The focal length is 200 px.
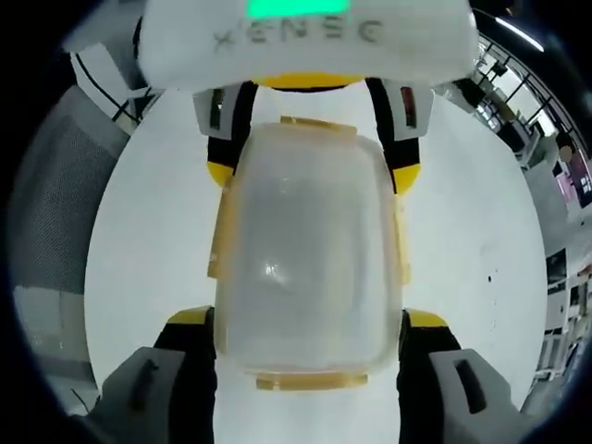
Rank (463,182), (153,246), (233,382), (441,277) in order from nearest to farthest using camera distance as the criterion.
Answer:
1. (233,382)
2. (153,246)
3. (441,277)
4. (463,182)

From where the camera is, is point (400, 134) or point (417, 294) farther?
point (417, 294)

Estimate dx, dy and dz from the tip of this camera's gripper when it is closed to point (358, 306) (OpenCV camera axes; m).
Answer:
(0.037, 0.015, 0.027)

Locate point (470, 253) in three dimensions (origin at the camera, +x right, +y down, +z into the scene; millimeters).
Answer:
(247, 42, 208)

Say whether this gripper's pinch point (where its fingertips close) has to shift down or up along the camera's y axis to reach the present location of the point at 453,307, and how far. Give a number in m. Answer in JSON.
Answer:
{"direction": "down", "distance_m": 0.050}

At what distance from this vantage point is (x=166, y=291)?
0.149 m

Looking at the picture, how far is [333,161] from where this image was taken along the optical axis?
0.191 m

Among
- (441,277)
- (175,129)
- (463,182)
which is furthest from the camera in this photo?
(463,182)

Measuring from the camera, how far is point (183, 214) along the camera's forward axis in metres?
0.176

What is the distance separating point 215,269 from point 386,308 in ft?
0.478

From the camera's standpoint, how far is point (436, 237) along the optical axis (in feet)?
0.677

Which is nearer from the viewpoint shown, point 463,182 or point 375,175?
point 375,175

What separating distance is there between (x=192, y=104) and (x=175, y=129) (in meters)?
0.061

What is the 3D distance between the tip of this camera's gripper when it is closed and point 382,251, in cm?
8.0

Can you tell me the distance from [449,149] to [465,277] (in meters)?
0.240

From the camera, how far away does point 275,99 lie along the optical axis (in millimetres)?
250

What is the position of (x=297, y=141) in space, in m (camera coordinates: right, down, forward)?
(-0.005, -0.085, 0.188)

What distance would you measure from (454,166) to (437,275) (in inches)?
8.45

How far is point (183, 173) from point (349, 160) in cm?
18.6

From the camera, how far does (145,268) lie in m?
0.152

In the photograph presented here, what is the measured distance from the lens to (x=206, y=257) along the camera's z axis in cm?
16.6

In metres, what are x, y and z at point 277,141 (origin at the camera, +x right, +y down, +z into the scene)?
(-0.025, -0.084, 0.184)

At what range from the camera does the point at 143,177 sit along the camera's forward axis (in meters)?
0.183

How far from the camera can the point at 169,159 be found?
195 mm

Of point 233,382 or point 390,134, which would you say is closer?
point 390,134

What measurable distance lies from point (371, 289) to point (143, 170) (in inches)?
11.71

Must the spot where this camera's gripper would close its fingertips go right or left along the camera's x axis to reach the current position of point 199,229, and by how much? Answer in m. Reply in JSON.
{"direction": "left", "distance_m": 0.112}
